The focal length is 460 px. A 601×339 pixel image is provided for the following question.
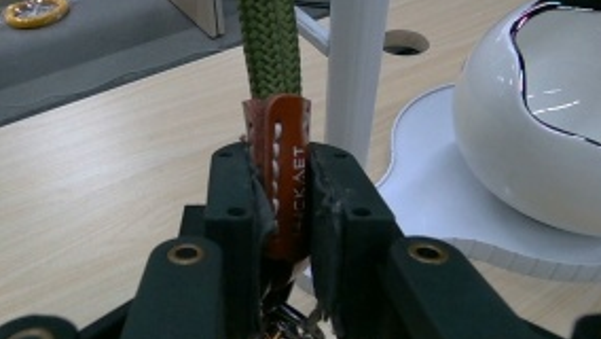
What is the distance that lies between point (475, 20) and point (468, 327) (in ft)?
1.611

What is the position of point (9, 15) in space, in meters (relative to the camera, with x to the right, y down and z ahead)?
(-1.286, -0.678, 1.854)

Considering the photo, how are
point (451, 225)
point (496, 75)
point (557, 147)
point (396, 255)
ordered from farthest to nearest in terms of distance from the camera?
point (451, 225)
point (496, 75)
point (557, 147)
point (396, 255)

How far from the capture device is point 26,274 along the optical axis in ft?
0.830

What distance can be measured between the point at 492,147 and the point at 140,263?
201 mm

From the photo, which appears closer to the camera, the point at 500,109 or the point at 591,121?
the point at 500,109

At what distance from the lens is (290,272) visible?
97 millimetres

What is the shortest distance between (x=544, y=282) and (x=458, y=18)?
317 millimetres

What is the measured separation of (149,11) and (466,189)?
1.986m

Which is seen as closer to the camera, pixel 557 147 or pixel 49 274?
pixel 557 147

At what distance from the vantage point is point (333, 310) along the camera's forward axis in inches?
3.34

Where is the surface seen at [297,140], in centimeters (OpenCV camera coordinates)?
(-0.1, -0.6, 9.6)

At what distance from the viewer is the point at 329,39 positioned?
177 millimetres

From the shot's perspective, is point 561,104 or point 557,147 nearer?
point 557,147

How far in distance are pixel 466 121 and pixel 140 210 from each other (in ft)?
0.664

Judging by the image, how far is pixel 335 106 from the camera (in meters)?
0.191

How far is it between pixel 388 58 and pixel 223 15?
4.889ft

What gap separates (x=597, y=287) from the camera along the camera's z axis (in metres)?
0.266

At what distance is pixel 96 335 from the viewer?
0.064 metres

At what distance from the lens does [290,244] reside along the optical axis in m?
0.097

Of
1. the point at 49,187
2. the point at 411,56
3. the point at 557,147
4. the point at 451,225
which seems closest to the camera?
the point at 557,147

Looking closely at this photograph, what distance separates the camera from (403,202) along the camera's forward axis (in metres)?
0.285

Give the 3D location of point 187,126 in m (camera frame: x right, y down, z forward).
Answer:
(-0.090, -0.034, 0.356)
